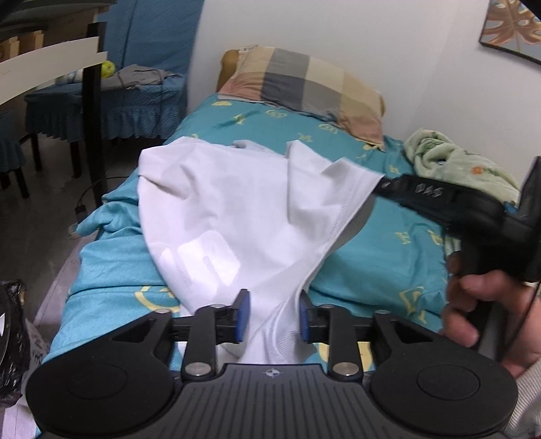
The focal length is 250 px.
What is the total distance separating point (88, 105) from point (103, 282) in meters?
0.626

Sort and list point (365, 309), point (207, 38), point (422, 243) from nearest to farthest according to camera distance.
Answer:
1. point (365, 309)
2. point (422, 243)
3. point (207, 38)

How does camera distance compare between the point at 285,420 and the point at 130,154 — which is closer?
the point at 285,420

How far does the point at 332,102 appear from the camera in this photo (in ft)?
3.028

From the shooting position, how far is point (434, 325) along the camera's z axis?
31.6 centimetres

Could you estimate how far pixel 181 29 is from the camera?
866mm

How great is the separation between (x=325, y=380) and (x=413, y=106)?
1594 millimetres

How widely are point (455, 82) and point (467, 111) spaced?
21.1 cm

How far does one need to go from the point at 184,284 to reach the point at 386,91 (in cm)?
142.9

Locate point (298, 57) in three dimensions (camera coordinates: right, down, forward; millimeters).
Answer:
(115, -796, 910)

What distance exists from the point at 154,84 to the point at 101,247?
0.795 meters

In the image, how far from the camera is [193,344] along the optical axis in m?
0.072

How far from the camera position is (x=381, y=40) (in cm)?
92.5

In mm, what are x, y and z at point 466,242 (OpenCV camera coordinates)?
(151, 5, 153)

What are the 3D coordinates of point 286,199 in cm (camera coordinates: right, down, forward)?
(1.5, -3.6, 25.2)

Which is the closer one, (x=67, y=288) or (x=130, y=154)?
(x=67, y=288)

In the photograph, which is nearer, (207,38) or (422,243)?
(422,243)

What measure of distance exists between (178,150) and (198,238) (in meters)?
0.133

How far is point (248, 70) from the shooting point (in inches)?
34.75

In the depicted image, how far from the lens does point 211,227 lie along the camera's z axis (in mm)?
251

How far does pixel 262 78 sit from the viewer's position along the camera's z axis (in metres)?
0.872

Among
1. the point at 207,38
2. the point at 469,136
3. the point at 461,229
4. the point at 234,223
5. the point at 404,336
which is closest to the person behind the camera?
the point at 404,336

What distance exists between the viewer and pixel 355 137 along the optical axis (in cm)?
93.3
